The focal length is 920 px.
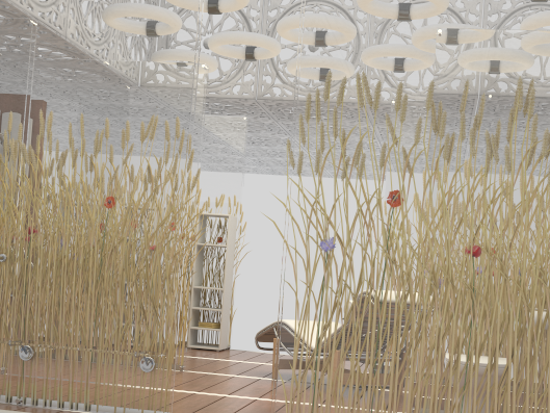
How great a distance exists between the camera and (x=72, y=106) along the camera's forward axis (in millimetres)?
5378

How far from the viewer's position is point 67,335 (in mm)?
5265

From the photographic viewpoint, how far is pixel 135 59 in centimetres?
533

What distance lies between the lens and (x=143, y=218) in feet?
17.2

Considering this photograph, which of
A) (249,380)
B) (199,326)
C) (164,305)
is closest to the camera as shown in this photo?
(164,305)

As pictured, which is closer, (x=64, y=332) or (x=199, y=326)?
(x=64, y=332)

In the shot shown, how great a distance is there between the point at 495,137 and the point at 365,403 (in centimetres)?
119

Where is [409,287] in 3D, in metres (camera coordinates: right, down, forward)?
(0.54, 0.33, 3.71)

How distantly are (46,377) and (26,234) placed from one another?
83cm

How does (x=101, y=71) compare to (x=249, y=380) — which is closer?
(x=101, y=71)

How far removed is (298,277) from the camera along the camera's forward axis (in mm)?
3793

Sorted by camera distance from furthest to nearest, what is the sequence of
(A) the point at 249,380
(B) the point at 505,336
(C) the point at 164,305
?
(A) the point at 249,380, (C) the point at 164,305, (B) the point at 505,336

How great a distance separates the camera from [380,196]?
12.3 ft

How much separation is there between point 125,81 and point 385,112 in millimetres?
2053

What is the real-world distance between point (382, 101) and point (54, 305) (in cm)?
248

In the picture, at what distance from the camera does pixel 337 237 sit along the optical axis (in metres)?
3.78

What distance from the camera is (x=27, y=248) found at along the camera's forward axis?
535 centimetres

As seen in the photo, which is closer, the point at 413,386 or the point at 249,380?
the point at 413,386

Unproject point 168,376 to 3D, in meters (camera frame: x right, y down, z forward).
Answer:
(-0.59, 0.95, 5.14)

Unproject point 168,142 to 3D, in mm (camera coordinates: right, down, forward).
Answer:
(-602, -365, 5254)

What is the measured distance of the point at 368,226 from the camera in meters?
3.76

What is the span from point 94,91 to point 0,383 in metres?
1.78

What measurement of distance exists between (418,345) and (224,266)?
6.68m
